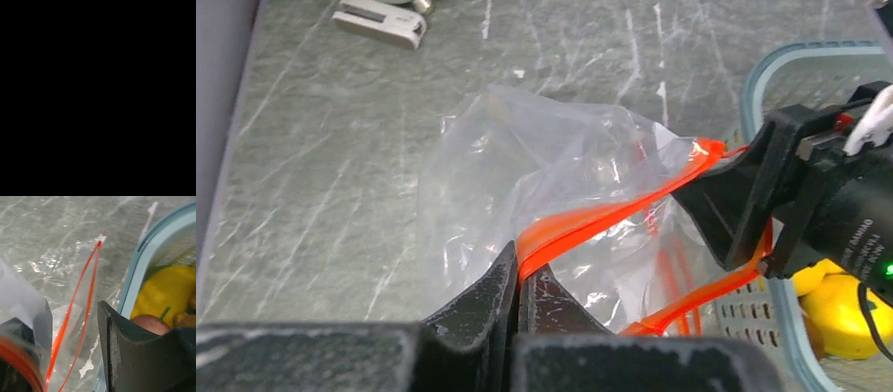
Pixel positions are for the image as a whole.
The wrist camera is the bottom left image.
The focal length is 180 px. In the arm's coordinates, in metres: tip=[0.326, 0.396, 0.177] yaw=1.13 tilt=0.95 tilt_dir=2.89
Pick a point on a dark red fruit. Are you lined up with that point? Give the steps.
Dark red fruit: at (149, 321)
Where the gripper would land if it went straight down: (102, 296)
Error right in the picture ≈ 0.064 m
Error up in the picture ≈ -0.024 m
Picture right, in the arm's axes = (cos(yaw), sin(yaw)) = (cos(1.13), sin(1.13)) = (0.427, 0.904)
Picture up, in the arm's axes = (-sin(yaw), cos(yaw)) = (-0.904, 0.427)
Move = error right × picture right + error up × picture up = 0.064 × (0.427, 0.904) + (-0.024) × (-0.904, 0.427) = (0.049, 0.048) m
Target = tip + move = (0.326, 0.396) + (0.049, 0.048) = (0.375, 0.444) m
Distance to move = √(0.049² + 0.048²) = 0.069 m
Lined up (within 0.02 m)? 0.069 ≥ 0.02, so no
